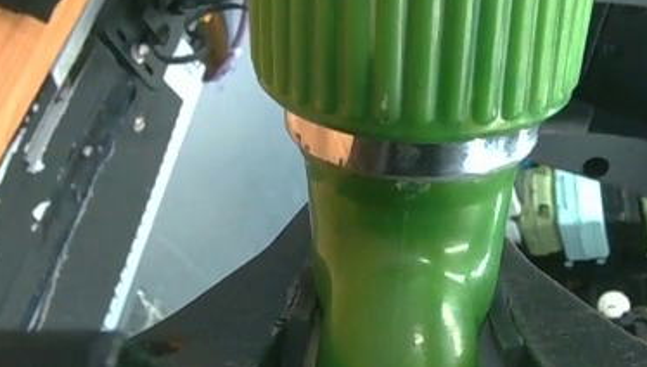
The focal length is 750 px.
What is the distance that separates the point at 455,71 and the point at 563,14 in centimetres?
1.3

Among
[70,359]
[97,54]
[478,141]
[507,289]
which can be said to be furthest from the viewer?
[97,54]

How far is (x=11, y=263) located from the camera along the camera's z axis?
1.442 ft

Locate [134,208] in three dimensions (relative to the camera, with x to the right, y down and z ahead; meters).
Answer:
(-0.129, 0.016, 0.537)

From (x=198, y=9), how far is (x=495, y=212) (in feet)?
1.763

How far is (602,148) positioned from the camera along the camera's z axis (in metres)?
0.219

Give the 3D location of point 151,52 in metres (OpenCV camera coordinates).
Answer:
(-0.124, -0.096, 0.554)

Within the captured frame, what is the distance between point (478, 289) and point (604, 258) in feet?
14.457

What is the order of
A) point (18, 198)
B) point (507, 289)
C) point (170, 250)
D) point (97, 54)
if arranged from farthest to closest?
point (170, 250), point (97, 54), point (18, 198), point (507, 289)

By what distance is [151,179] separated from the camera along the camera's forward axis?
0.556 meters

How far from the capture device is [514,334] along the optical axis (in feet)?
0.278

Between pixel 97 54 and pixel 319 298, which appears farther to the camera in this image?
pixel 97 54

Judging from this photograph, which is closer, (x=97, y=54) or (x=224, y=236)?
(x=97, y=54)

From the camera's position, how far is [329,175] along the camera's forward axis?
8.1 centimetres

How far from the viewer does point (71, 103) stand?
49.3 centimetres

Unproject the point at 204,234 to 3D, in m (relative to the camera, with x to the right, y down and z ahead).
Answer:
(-0.093, 0.039, 0.617)

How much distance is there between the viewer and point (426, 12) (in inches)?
2.52

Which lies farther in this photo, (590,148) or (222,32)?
(222,32)

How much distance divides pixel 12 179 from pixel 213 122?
219mm

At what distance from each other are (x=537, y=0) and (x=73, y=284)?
45.3 cm

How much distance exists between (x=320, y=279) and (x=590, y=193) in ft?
14.194

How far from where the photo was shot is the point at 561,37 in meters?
0.070

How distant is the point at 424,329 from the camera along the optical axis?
0.263 feet
